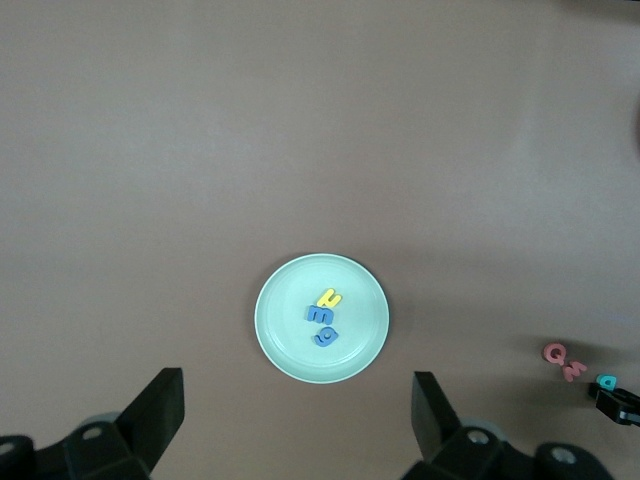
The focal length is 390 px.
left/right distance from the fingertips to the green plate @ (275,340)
6.3 centimetres to the left
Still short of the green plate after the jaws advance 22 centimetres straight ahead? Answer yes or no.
Yes
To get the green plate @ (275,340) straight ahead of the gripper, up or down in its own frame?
Down
